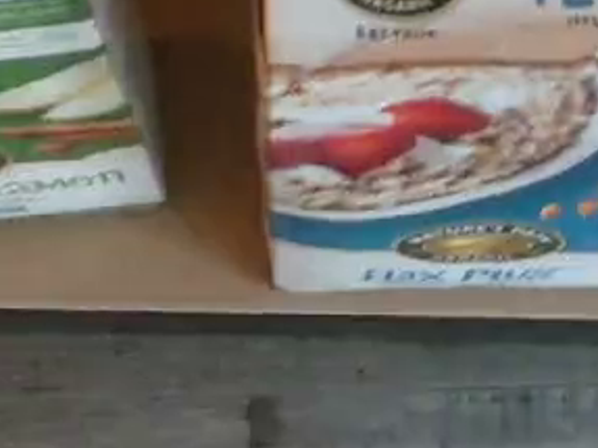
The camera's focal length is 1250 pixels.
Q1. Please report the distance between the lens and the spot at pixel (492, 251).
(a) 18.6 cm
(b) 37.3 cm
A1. b

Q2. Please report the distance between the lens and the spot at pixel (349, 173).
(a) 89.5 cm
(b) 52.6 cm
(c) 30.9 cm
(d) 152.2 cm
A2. c

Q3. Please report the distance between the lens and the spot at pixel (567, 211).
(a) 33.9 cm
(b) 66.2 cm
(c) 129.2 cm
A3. a

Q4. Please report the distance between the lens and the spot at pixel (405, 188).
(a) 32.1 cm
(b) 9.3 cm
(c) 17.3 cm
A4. a

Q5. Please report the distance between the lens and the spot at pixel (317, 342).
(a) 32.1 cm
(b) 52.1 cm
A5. b

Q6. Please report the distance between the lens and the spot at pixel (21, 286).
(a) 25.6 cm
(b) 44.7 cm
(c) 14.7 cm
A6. b

